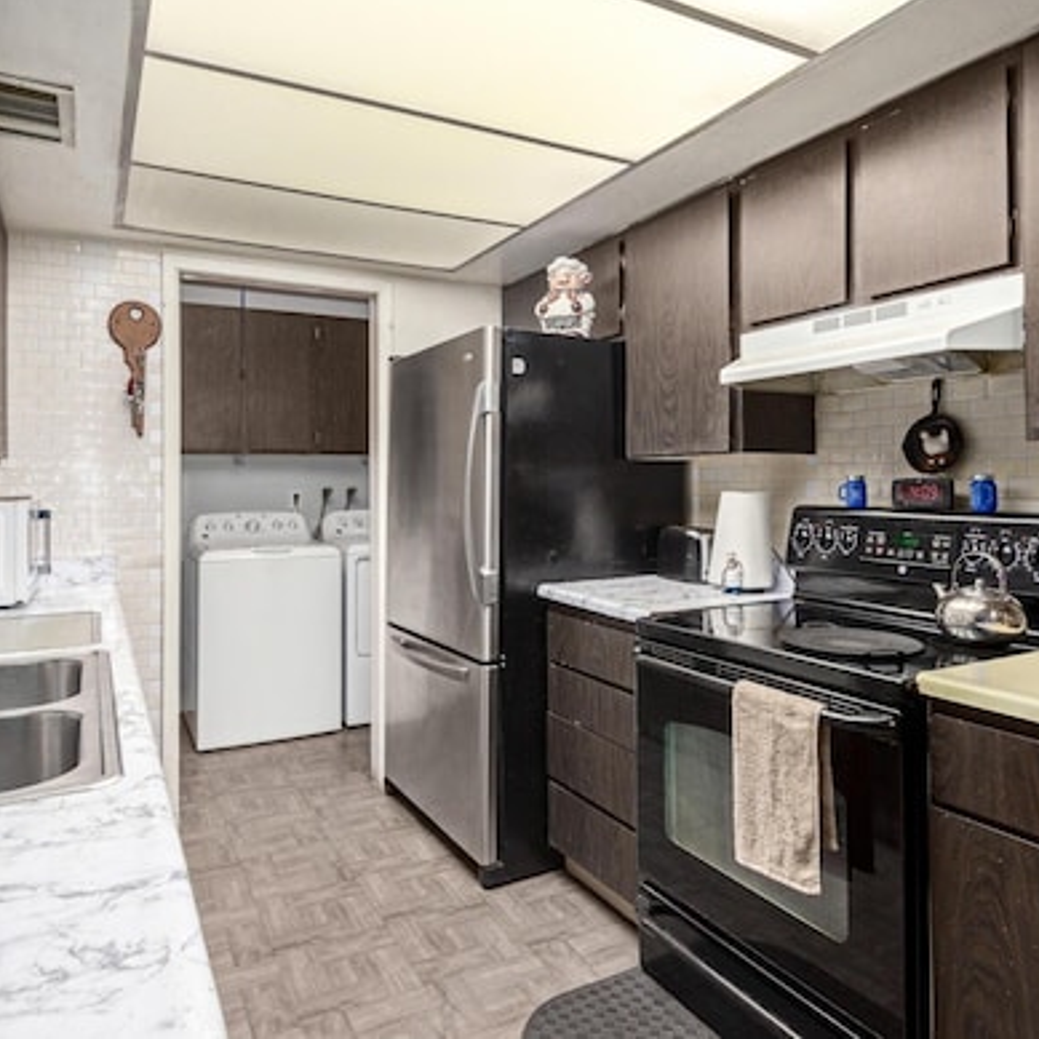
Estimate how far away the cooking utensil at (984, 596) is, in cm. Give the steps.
Endpoints: (981, 551), (981, 643)
Real span ≈ 18.7 cm
Span in pixels = 643 - 551 = 92 px
Focal length ≈ 840 px
Depth = focal length · real span / span in pixels = 840 · 18.7 / 92 = 170.7 cm
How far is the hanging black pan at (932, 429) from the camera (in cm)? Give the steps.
Endpoints: (934, 379), (934, 474)
Real span ≈ 24.0 cm
Span in pixels = 474 - 379 = 95 px
Depth = focal length · real span / span in pixels = 840 · 24.0 / 95 = 212.2 cm
